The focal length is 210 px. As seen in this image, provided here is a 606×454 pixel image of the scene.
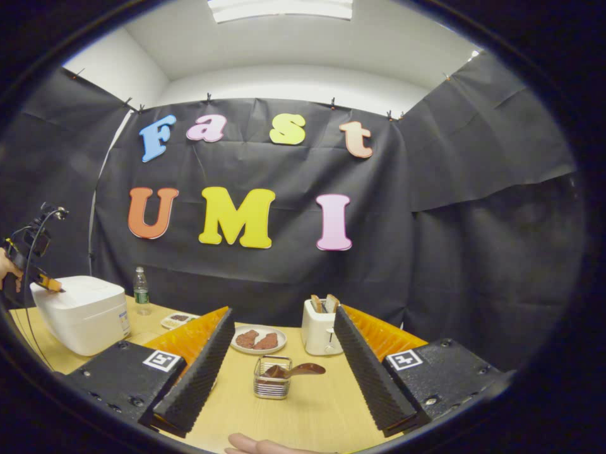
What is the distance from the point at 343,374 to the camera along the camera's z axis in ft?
1.312

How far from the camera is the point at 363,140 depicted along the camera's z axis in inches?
42.27

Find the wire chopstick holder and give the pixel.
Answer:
[271,384]

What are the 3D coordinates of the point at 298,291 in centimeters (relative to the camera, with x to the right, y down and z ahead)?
(-1.4, 34.1, 90.7)

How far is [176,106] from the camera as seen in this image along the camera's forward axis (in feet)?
3.128

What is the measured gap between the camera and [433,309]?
2.388 feet

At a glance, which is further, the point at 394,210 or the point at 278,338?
the point at 394,210

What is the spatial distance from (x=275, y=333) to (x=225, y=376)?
0.308 meters

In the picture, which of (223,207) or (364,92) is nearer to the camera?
(223,207)

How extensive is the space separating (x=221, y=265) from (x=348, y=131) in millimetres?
1098

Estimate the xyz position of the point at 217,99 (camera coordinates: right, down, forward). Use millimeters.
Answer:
(-535, -978, 1001)

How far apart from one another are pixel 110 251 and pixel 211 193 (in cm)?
66.3

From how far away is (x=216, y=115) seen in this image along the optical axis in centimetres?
97.5

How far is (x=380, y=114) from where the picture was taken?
4.086ft

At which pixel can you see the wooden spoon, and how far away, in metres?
[302,369], 0.288 metres

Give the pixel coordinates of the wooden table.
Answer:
[310, 410]

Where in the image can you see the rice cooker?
[83, 313]

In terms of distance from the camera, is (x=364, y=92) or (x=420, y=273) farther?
(x=364, y=92)

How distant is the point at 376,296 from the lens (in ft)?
3.049

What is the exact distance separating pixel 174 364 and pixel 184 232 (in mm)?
953

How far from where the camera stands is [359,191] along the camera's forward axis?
100.2cm

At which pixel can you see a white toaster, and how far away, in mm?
[319,328], 516 mm
